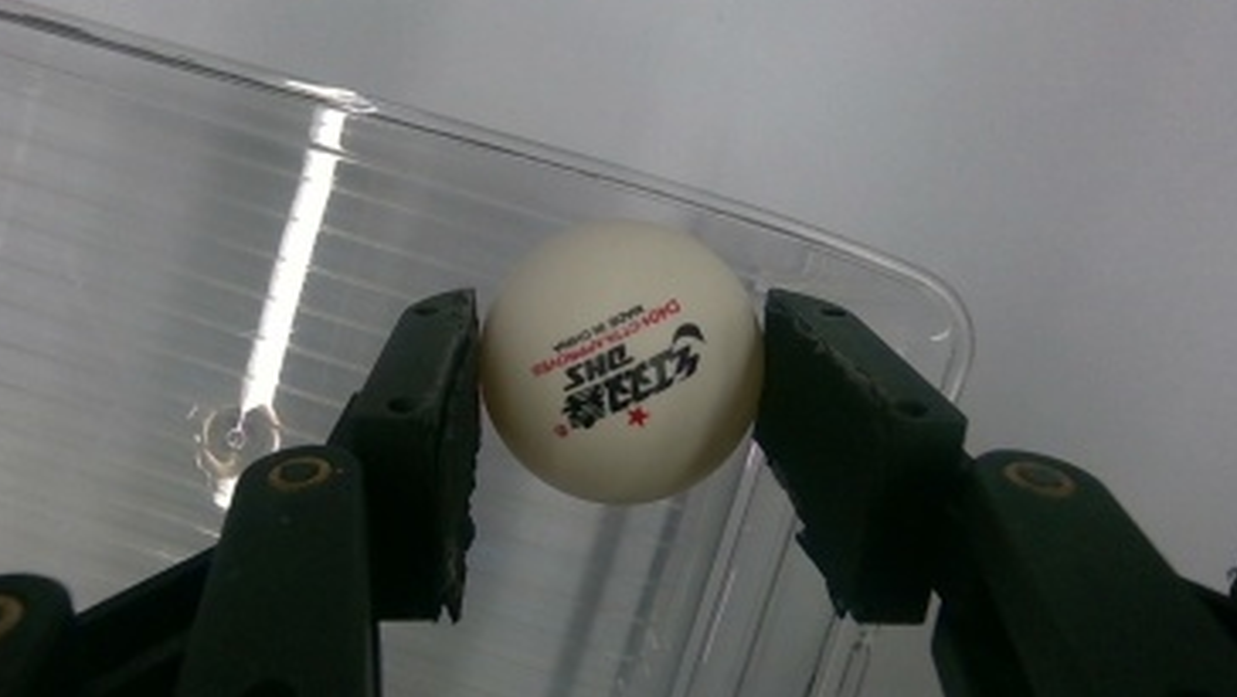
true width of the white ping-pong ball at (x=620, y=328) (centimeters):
3.3
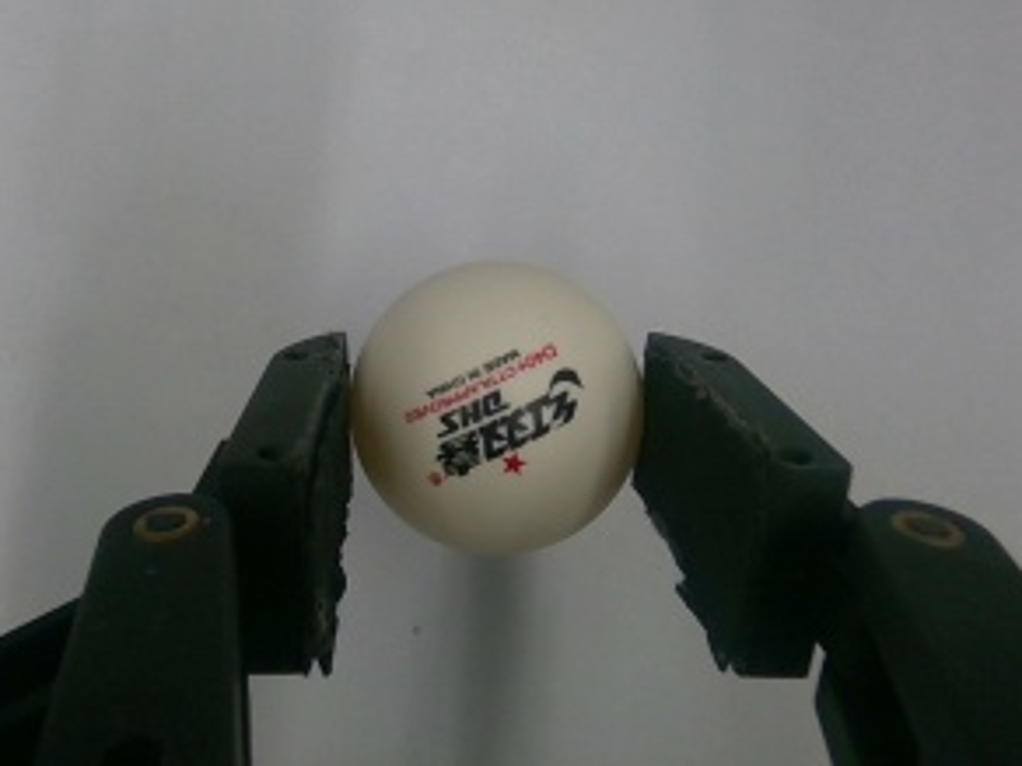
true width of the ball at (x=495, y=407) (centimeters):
3.3
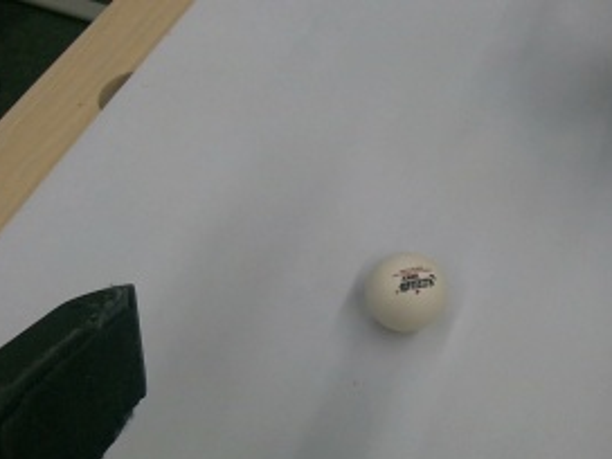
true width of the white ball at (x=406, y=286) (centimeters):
3.9
